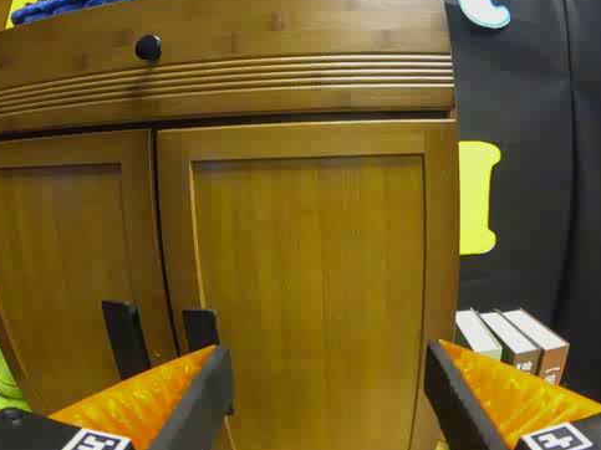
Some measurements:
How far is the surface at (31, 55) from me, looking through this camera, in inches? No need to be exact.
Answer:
13 inches
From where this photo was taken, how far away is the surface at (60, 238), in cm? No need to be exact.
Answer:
37 centimetres
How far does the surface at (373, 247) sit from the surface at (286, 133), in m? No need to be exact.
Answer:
0.14 metres
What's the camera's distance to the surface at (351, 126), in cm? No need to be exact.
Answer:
33 centimetres
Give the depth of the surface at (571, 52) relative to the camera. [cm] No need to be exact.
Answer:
82 centimetres
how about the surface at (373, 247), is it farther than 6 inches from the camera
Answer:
yes
